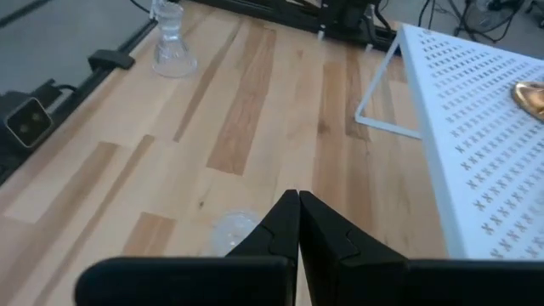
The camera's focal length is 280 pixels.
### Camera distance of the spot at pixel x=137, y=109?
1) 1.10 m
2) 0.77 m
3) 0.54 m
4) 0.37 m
4

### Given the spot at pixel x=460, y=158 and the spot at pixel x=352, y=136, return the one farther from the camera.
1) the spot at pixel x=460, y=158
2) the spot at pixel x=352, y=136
2

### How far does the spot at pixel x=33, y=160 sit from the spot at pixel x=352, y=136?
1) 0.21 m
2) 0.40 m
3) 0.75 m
2

